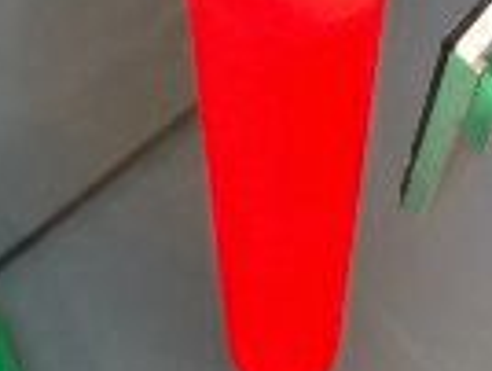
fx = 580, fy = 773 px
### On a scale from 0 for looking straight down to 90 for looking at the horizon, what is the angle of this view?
around 37 deg

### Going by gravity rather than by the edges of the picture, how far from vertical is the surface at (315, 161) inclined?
around 2 deg

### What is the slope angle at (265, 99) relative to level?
around 89 deg

